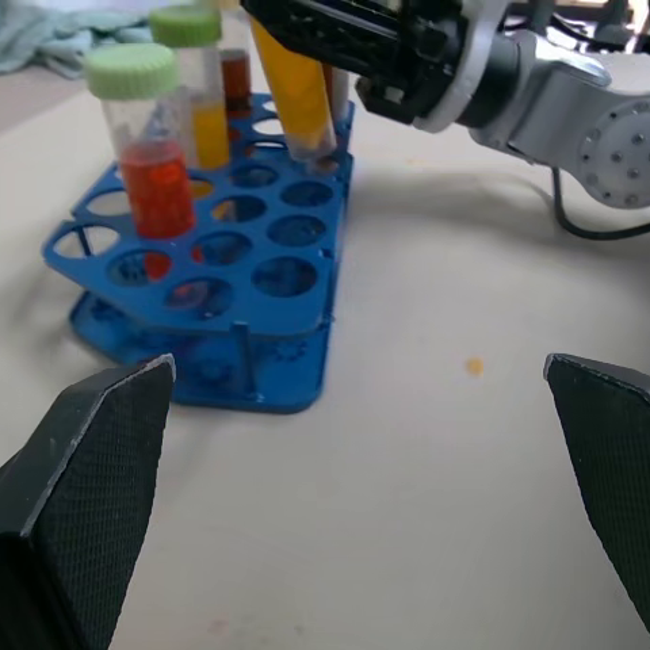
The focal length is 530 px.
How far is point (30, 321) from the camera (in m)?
0.27
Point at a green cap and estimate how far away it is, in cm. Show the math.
Pixel: (134, 71)
Endpoints: (84, 71), (178, 71)
Size in the image = 178 − 84 = 94 px
Physical size ≈ 3.4 cm
Depth = focal length × physical size ÷ size in the image = 530 × 3.4 ÷ 94 = 19.2 cm
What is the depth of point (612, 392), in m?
0.08
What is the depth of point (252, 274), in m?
0.22
